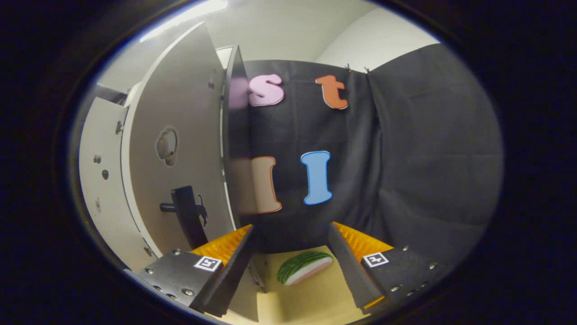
### Give me the range from the camera to the watermelon slice located at (x=304, y=267). Roughly is fine. Tell me briefly.
Roughly 18 inches from the viewpoint.

### Estimate depth: the spot at pixel (x=315, y=262). Roughly is fine. Tell me briefly.
Roughly 19 inches from the viewpoint.

### i need the depth for the spot at pixel (x=382, y=76)
Roughly is fine. Answer in a sentence.
Its depth is about 26 inches.

### does the camera sit more than 10 inches from the spot at pixel (x=397, y=231)
Yes or no?
yes

### From the camera, how far is the spot at pixel (x=379, y=221)? Roughly is fine. Answer in a sentence.
I'd say 29 inches.

### The spot at pixel (x=399, y=203) closer than the spot at pixel (x=203, y=136)? Yes or no?
no

